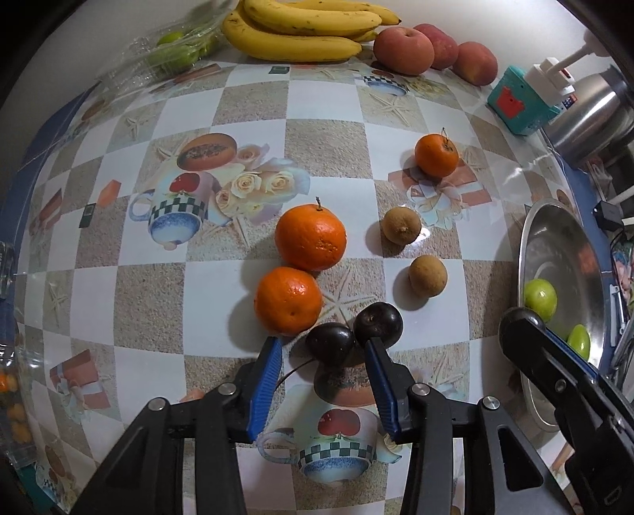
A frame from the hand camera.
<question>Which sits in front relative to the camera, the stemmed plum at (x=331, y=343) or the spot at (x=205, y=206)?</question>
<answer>the stemmed plum at (x=331, y=343)</answer>
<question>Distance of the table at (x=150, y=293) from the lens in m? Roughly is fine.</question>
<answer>0.14 meters</answer>
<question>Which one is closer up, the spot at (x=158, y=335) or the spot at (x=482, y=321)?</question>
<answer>the spot at (x=158, y=335)</answer>
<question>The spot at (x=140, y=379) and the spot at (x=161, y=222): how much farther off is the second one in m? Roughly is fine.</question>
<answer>0.02 meters</answer>
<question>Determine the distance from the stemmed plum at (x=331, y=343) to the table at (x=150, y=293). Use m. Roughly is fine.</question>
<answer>0.13 meters</answer>
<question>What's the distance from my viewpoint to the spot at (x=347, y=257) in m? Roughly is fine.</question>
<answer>0.15 meters</answer>
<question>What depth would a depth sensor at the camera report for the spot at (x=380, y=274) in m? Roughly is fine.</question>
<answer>0.15 meters</answer>
